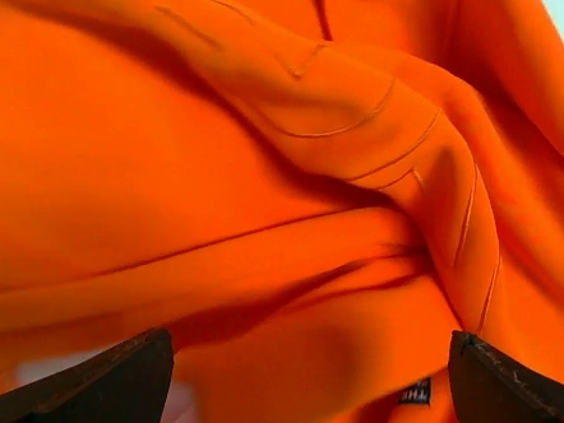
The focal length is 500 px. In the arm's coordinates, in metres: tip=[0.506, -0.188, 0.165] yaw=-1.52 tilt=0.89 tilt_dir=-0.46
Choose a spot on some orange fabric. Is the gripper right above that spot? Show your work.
Orange fabric: pixel (374, 159)
Going straight down, the gripper lands at: (216, 299)
Error right in the image ≈ 0.051 m
Error up in the image ≈ 0.058 m
Image right, in the arm's axes = (cos(yaw), sin(yaw)) = (cos(-1.52), sin(-1.52)) = (0.051, -0.999)
Image up, in the arm's axes = (-sin(yaw), cos(yaw)) = (0.999, 0.051)
Move = error right × image right + error up × image up = 0.051 × (0.051, -0.999) + 0.058 × (0.999, 0.051) = (0.061, -0.048) m
New position = tip + move = (0.506, -0.188) + (0.061, -0.048) = (0.567, -0.236) m
Distance to move = √(0.061² + (-0.048)²) = 0.078 m
Lined up (within 0.02 m)? 0.078 ≥ 0.02, so no
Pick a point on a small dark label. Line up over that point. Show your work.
Small dark label: pixel (419, 394)
Going straight down, the gripper lands at: (216, 299)
Error right in the image ≈ 0.120 m
Error up in the image ≈ -0.067 m
Image right, in the arm's axes = (cos(yaw), sin(yaw)) = (cos(-1.52), sin(-1.52)) = (0.051, -0.999)
Image up, in the arm's axes = (-sin(yaw), cos(yaw)) = (0.999, 0.051)
Move = error right × image right + error up × image up = 0.120 × (0.051, -0.999) + (-0.067) × (0.999, 0.051) = (-0.061, -0.123) m
New position = tip + move = (0.506, -0.188) + (-0.061, -0.123) = (0.445, -0.311) m
Distance to move = √((-0.061)² + (-0.123)²) = 0.137 m
Lined up before the move (within 0.02 m)? 0.137 ≥ 0.02, so no
